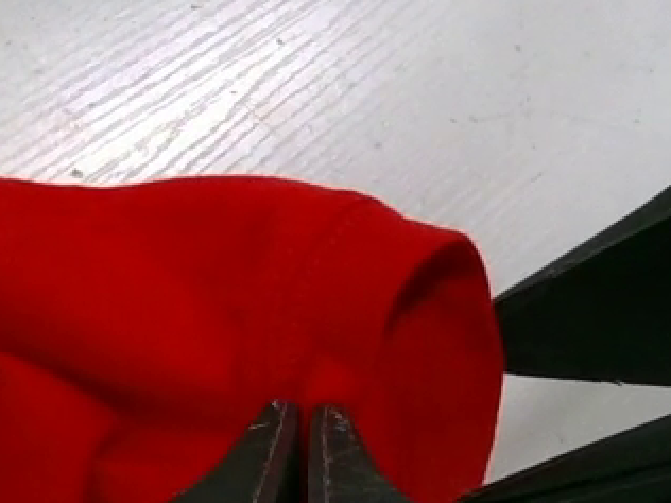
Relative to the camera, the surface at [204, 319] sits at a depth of six inches.
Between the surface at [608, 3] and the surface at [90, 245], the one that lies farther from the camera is the surface at [608, 3].
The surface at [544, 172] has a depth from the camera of eleven inches.
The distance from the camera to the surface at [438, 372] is six inches.
